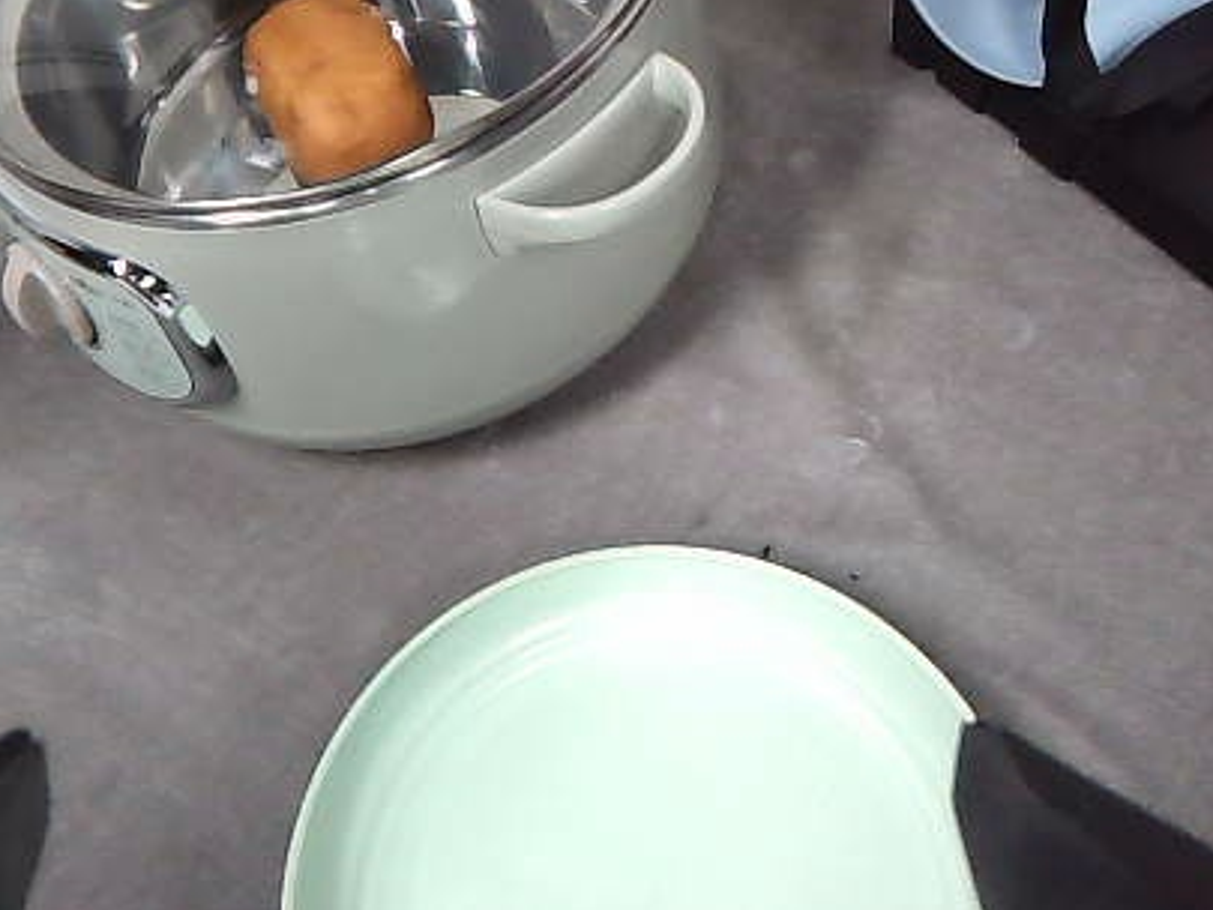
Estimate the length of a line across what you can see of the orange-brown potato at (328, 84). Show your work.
Physical span ≈ 5.0 cm
Opposite edges: (267, 115), (401, 48)
Span in pixels = √((401 − 267)² + (115 − 48)²) = 150 px
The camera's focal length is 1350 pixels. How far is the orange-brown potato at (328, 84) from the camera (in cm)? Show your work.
Distance from the camera = focal length × physical span / span in pixels = 1350 × 5.0 / 150 = 45.0 cm
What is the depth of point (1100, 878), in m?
0.099
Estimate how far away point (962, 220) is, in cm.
48.4
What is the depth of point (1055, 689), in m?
0.390
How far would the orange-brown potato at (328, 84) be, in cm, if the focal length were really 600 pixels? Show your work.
Distance from the camera = focal length × physical span / span in pixels = 600 × 5.0 / 150 = 20.0 cm
